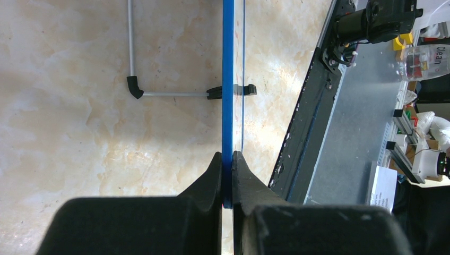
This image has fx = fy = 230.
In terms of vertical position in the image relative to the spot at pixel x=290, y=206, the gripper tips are further up.
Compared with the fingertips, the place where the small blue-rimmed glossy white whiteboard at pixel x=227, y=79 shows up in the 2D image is higher.
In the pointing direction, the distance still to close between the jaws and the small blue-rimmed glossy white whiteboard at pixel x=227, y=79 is 0.7 in.
